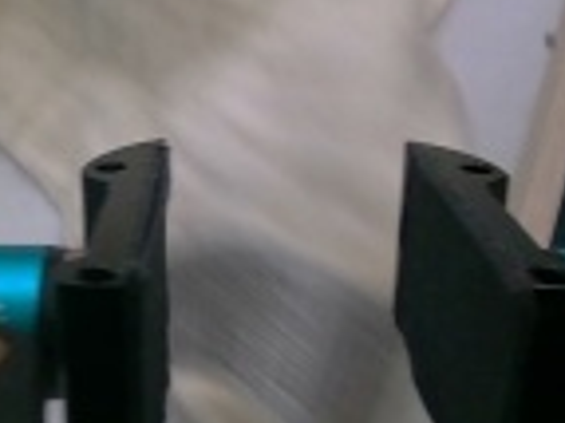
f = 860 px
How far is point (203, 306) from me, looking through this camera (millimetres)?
approx. 174 mm
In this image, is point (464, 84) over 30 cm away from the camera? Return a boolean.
false
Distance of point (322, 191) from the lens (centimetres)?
approx. 18.4 cm
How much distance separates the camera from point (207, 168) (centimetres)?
approx. 18.5 cm
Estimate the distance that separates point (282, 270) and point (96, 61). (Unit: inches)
approx. 2.7 in
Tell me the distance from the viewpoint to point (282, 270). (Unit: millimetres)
approx. 177 mm
